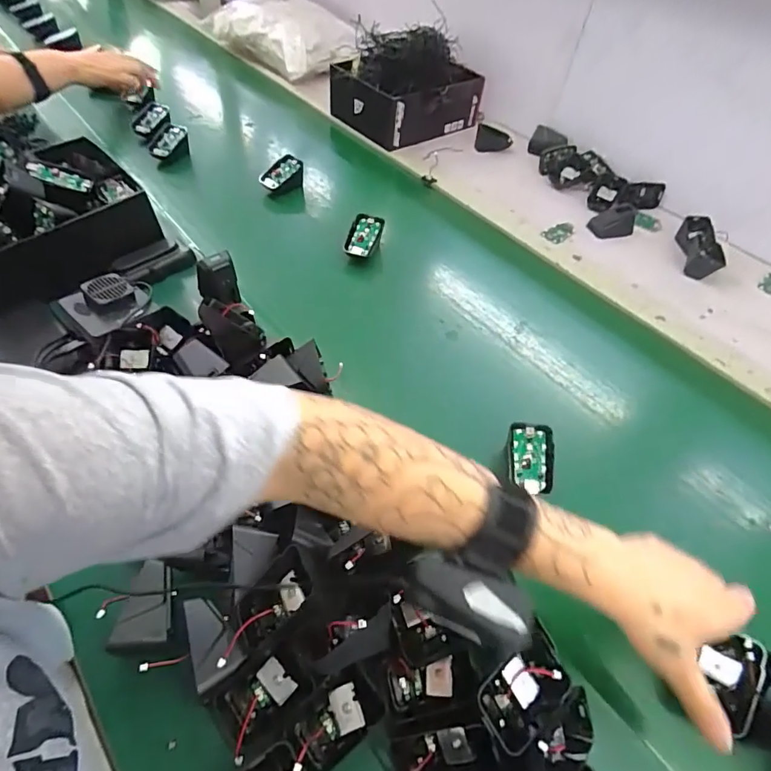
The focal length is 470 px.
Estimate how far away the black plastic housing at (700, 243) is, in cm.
71.5
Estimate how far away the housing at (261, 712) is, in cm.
33.3
